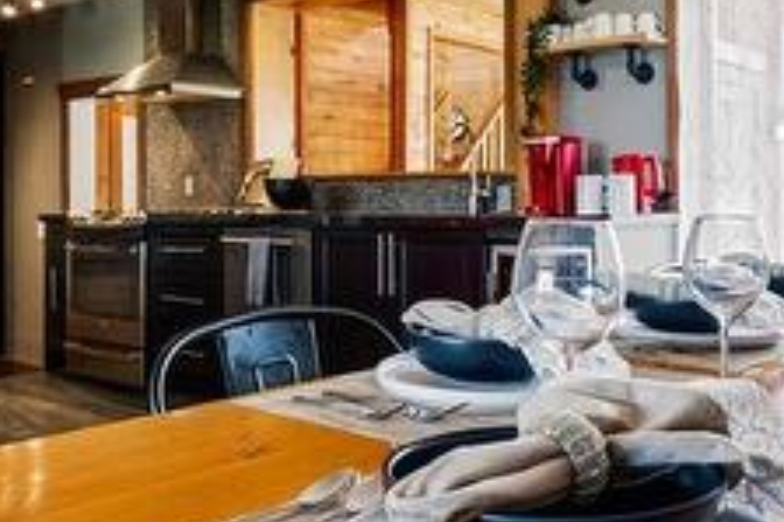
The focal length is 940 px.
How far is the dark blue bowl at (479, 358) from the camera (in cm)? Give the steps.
Opposite edges: (412, 352), (532, 366)
True size ~ 13.9 cm
Apparent size = sqrt((532 - 412)**2 + (366 - 352)**2) = 121 px
Distance from the camera = focal length * true size / apparent size = 940 * 13.9 / 121 = 108.0 cm
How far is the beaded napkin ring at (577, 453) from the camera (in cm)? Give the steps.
Opposite edges: (555, 413), (602, 490)
True size ~ 5.3 cm
Apparent size = sqrt((602 - 555)**2 + (490 - 413)**2) = 90 px
Distance from the camera = focal length * true size / apparent size = 940 * 5.3 / 90 = 55.4 cm
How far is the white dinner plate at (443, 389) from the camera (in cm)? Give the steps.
Opposite edges: (373, 370), (521, 402)
True size ~ 17.0 cm
Apparent size = sqrt((521 - 373)**2 + (402 - 370)**2) = 151 px
Distance from the camera = focal length * true size / apparent size = 940 * 17.0 / 151 = 105.8 cm
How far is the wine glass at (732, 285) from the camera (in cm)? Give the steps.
Opposite edges: (685, 238), (730, 373)
True size ~ 15.7 cm
Apparent size = sqrt((730 - 685)**2 + (373 - 238)**2) = 142 px
Distance from the camera = focal length * true size / apparent size = 940 * 15.7 / 142 = 103.9 cm
